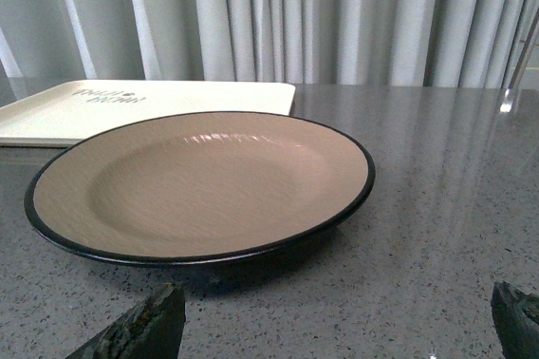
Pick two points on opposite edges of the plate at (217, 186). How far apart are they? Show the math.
True size ~ 20.9 cm
Edge pixels: (25, 206), (374, 169)
Size in pixels = sqrt((374 - 25)**2 + (206 - 169)**2) = 351 px
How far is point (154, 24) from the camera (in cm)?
64.0
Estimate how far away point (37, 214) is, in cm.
20.4
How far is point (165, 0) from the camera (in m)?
0.639
